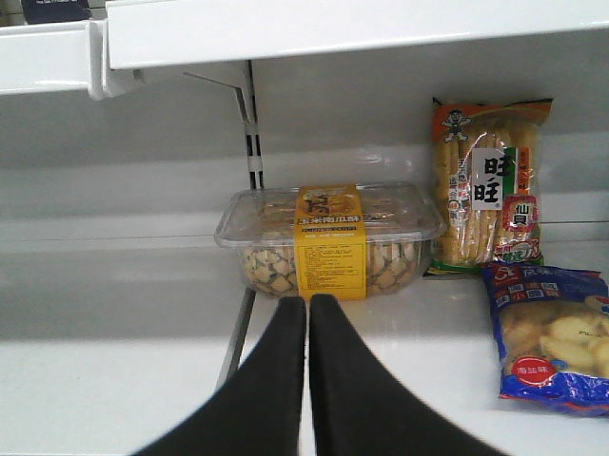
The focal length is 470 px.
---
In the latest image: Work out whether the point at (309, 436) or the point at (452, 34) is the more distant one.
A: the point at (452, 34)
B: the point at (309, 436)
B
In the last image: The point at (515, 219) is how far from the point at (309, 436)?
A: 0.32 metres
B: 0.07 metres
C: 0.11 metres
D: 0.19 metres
A
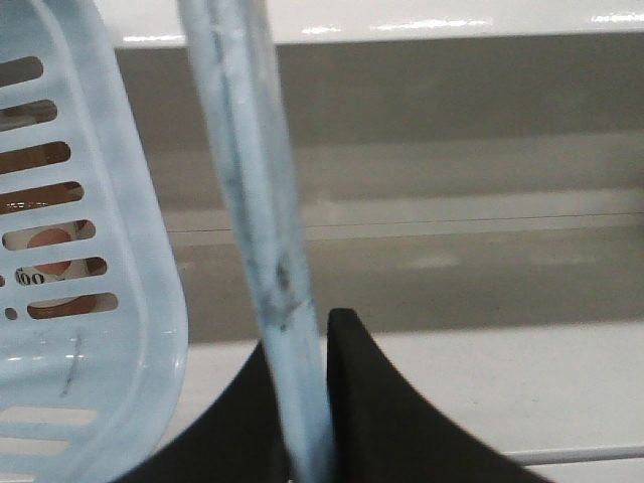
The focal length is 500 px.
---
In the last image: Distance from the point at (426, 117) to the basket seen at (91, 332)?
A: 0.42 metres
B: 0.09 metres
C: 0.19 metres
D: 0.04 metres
A
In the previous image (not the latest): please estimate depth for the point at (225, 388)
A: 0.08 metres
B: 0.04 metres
A
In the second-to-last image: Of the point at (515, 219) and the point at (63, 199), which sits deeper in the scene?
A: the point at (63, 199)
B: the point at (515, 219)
A
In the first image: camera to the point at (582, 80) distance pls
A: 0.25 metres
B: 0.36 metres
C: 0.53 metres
C
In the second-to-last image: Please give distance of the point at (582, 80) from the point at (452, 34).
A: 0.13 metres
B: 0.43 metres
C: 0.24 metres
B
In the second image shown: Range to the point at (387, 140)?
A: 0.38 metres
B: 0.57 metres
B
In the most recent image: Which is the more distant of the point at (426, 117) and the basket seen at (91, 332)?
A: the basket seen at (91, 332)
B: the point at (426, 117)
B
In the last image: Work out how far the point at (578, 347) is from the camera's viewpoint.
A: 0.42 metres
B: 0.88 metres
A
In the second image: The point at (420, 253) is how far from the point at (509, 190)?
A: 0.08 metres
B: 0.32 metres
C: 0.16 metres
C
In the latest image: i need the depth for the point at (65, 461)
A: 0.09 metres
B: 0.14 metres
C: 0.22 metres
C
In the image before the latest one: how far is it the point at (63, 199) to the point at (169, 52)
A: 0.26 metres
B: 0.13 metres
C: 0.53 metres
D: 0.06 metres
C
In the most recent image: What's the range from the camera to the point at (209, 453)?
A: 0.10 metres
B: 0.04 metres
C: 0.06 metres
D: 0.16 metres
C
